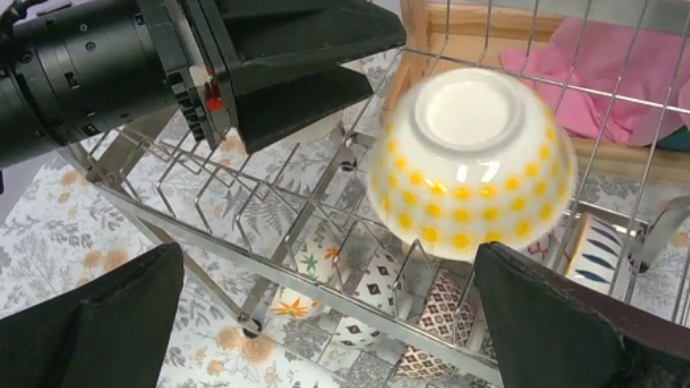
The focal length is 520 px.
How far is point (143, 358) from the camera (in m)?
0.117
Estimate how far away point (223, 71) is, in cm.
19.3
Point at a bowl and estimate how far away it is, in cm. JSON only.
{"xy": [474, 165], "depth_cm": 24.6}
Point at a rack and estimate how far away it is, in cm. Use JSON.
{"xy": [207, 198], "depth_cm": 76.4}
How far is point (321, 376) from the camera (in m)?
0.594
